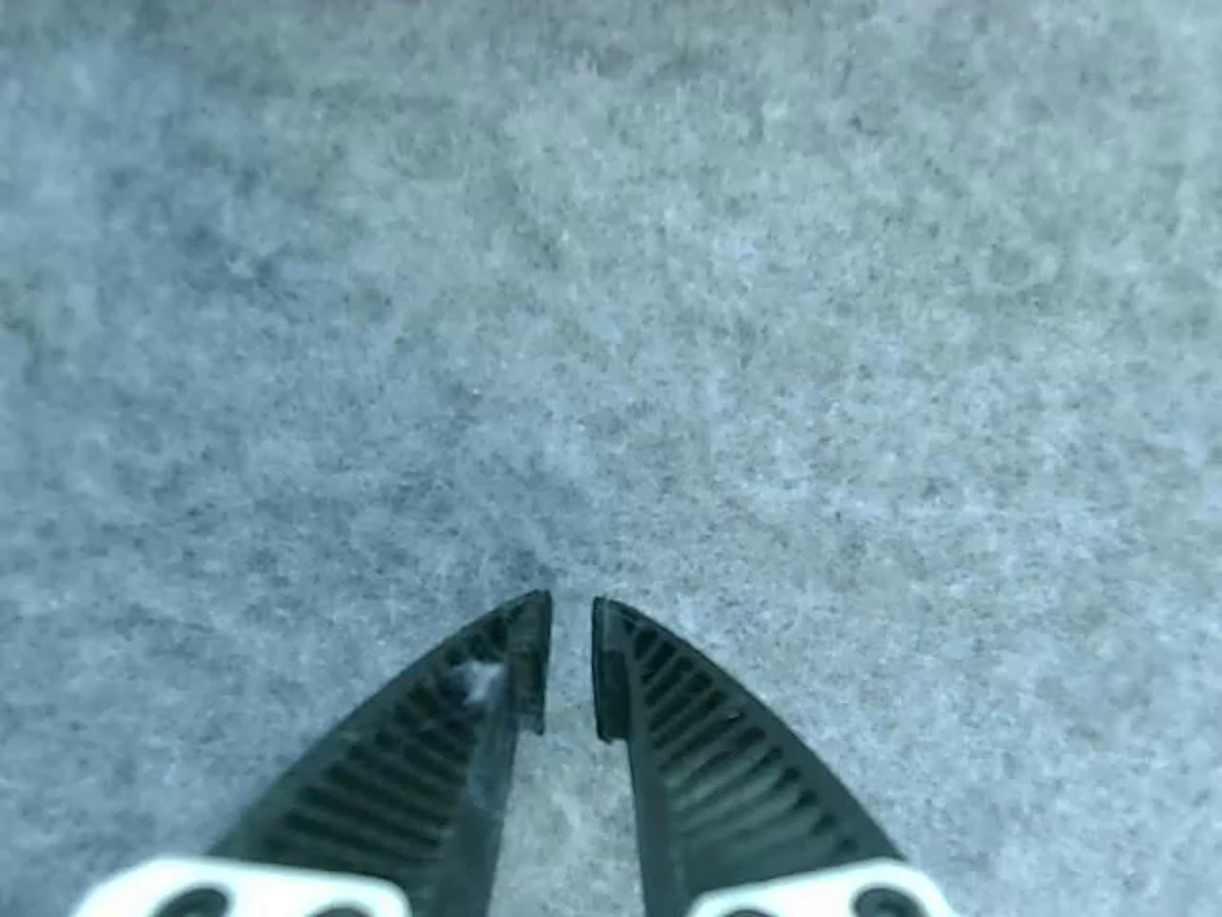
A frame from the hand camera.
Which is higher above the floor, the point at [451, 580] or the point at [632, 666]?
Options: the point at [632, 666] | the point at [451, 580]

the point at [632, 666]

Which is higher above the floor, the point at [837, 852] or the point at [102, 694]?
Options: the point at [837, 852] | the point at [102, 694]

the point at [837, 852]

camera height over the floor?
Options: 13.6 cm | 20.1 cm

13.6 cm

